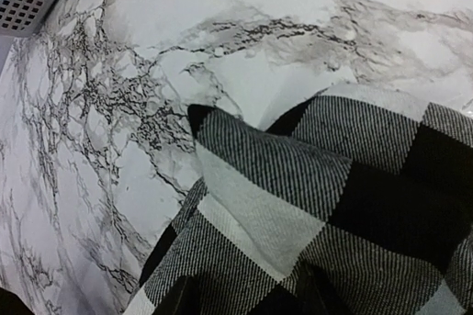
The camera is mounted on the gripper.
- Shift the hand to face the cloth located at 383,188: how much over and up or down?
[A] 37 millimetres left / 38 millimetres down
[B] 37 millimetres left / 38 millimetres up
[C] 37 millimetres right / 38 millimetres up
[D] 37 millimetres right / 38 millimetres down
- C
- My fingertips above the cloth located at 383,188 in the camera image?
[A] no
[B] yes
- A
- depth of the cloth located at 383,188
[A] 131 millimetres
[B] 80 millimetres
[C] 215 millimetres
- B
